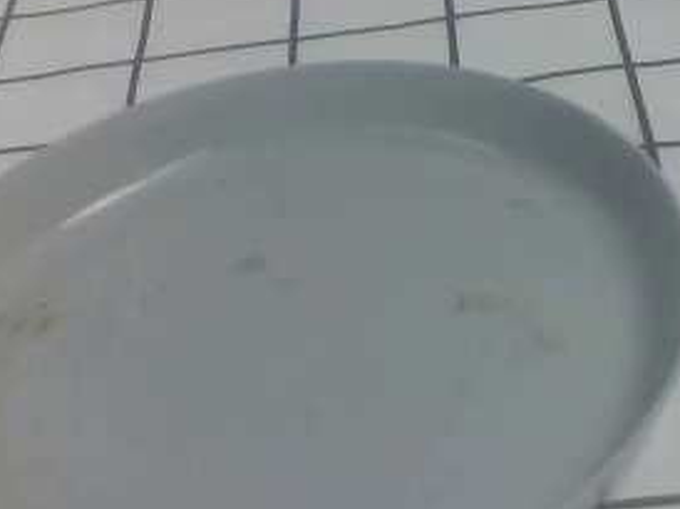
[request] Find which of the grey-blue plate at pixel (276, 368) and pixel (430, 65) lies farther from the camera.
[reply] pixel (430, 65)
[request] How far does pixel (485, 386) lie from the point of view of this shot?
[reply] roughly 13.2 inches
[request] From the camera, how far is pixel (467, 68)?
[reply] roughly 17.7 inches
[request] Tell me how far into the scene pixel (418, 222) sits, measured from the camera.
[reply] roughly 15.3 inches
